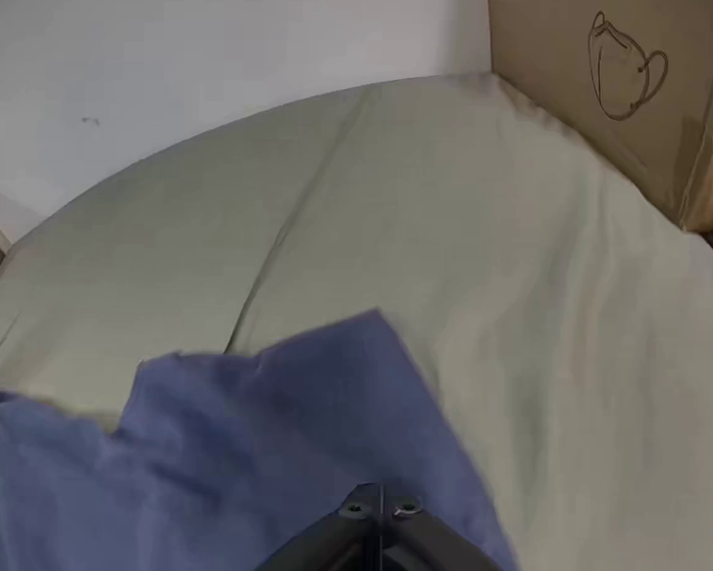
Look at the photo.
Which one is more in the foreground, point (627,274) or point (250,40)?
That's point (627,274).
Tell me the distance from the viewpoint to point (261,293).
Roughly 266 mm.
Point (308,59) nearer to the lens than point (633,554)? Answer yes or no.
No
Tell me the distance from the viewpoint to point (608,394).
Somewhere near 151 mm.
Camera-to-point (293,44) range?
616 mm.
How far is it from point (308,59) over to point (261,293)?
It comes to 610 mm.
